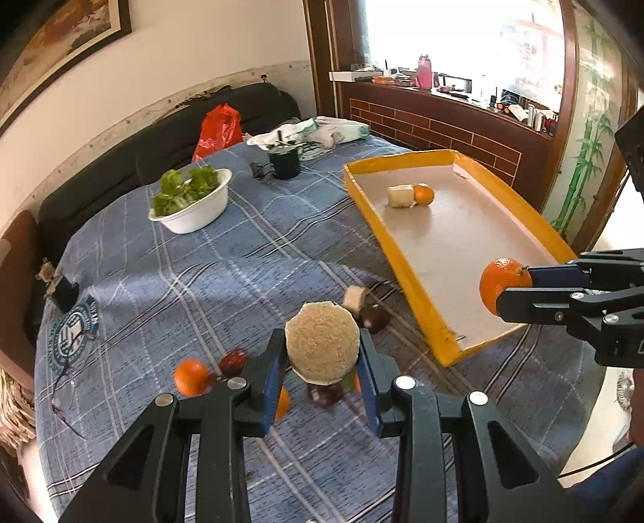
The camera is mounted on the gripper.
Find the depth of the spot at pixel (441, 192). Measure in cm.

34.9 cm

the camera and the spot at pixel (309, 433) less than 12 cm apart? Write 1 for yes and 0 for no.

0

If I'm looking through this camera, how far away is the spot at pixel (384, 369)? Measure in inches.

3.4 in

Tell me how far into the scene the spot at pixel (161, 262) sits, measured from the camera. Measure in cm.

31.5 cm

